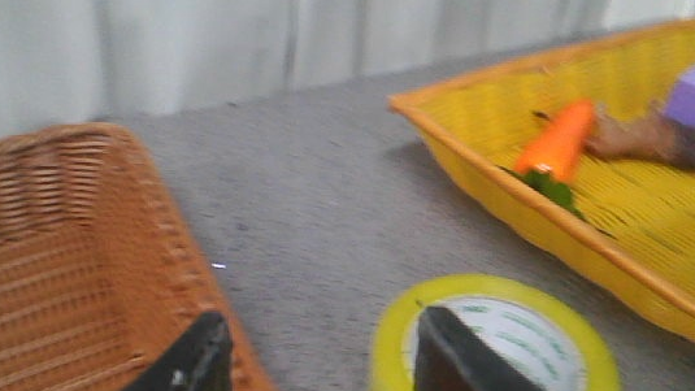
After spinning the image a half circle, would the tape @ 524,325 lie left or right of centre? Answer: left
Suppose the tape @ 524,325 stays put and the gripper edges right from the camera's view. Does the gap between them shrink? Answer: yes
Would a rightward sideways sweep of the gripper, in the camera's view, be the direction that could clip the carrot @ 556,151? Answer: yes
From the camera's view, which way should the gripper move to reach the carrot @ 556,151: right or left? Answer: right
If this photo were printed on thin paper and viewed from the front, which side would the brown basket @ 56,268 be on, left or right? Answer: left
